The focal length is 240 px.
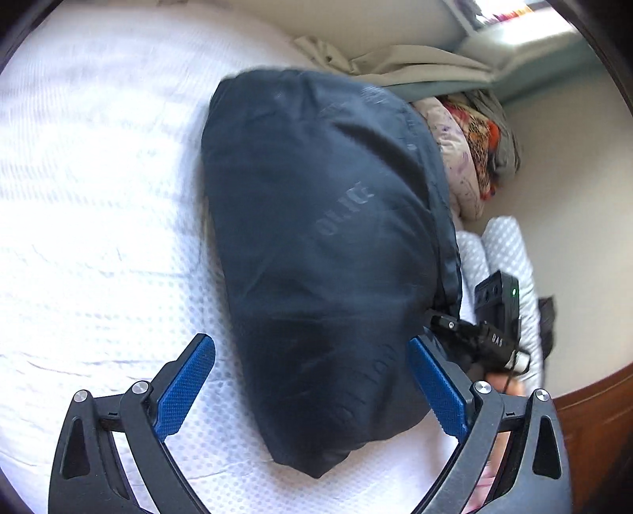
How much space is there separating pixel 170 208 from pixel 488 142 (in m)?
0.823

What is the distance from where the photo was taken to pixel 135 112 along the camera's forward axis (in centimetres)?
16.4

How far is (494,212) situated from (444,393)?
1091 millimetres

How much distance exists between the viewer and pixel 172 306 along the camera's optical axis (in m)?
0.147

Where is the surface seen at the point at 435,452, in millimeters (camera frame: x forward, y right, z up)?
(241, 184, -266)

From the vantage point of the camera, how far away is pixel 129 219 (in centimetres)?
14.4

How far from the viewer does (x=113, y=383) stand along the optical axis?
97 mm

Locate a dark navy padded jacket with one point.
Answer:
(317,237)

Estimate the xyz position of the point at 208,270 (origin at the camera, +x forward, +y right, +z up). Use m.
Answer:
(0.175, -0.076, -0.001)

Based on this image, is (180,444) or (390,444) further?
(390,444)

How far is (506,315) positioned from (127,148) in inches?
16.09

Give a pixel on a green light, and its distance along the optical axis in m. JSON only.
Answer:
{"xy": [514, 292], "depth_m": 0.205}

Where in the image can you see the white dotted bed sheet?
(99, 198)

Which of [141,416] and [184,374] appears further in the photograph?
[184,374]

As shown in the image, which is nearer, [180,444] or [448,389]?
[448,389]

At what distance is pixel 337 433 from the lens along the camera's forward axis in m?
0.116

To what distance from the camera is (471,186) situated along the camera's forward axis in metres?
0.634

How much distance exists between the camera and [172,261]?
15.8cm

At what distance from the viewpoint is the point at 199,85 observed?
0.230 m
